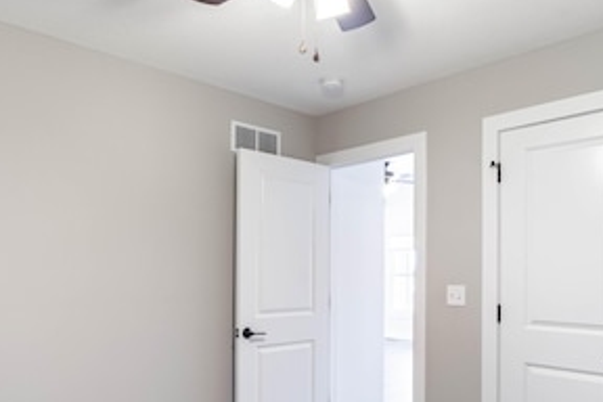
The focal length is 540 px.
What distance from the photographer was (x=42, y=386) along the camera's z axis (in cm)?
264

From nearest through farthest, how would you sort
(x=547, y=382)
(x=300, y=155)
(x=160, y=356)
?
(x=547, y=382) → (x=160, y=356) → (x=300, y=155)

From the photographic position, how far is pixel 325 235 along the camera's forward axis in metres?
3.79

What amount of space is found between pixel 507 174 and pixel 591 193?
0.45 m

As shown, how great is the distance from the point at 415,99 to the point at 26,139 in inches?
86.1

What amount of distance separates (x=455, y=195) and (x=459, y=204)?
0.19ft

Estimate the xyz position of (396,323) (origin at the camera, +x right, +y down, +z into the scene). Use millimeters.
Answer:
(1798, 2326, 9765)

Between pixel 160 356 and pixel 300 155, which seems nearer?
pixel 160 356

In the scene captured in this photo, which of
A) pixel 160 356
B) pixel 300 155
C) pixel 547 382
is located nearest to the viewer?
pixel 547 382

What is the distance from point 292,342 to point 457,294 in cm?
115

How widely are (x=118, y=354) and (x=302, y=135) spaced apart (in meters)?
2.00

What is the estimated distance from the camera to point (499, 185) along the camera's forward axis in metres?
2.91

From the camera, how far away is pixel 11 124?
8.93ft

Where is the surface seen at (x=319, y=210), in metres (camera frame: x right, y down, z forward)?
(0.14, 0.09, 3.79)

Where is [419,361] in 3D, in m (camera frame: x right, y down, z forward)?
(0.73, 0.99, 3.16)

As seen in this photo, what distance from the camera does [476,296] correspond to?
2.94 metres

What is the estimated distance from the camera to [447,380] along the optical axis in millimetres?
3015

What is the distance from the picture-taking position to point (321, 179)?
151 inches

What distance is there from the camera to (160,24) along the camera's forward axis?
8.97 ft

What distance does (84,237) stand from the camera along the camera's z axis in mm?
2879

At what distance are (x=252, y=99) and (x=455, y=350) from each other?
82.0 inches

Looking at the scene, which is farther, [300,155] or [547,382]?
[300,155]
